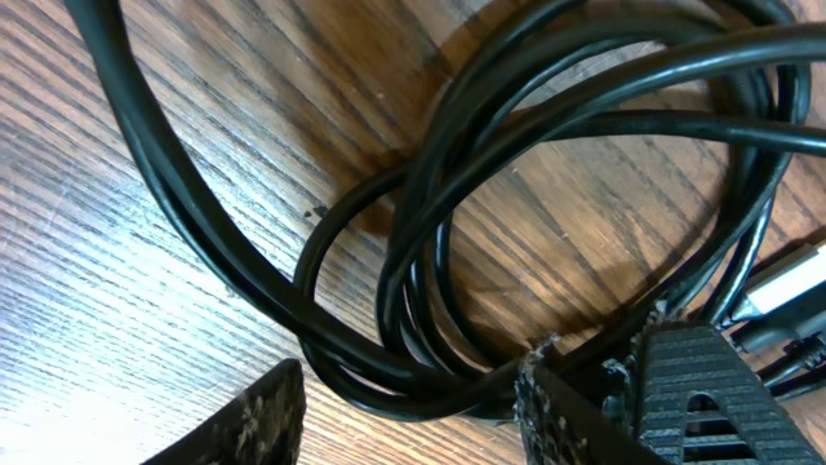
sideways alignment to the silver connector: 4.2 inches right
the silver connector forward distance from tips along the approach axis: 1.1 inches
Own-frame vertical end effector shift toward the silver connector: up
